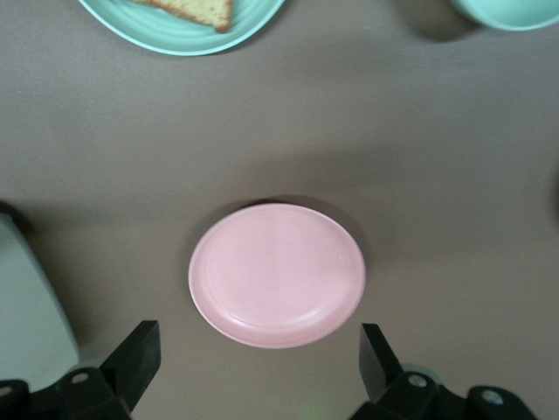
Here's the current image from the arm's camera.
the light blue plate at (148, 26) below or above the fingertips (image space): above
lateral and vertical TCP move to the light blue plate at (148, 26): left: 10.3 cm, up: 20.9 cm
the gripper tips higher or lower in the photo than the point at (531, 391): higher
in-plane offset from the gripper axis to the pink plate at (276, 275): right: 0.3 cm, down: 3.1 cm
